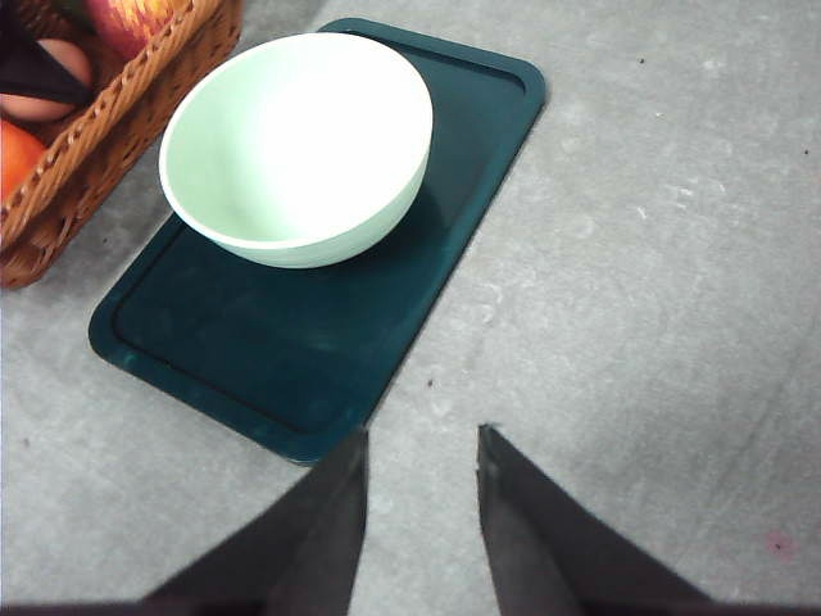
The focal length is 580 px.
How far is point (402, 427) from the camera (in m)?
0.273
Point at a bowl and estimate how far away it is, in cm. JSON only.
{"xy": [295, 150], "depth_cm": 32.8}
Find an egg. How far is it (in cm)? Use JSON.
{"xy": [75, 57], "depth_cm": 36.1}
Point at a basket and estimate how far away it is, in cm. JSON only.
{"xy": [98, 141], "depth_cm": 30.3}
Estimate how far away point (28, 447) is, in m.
0.290
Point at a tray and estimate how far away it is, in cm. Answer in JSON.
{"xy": [289, 356], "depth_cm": 29.2}
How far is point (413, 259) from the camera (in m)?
0.310
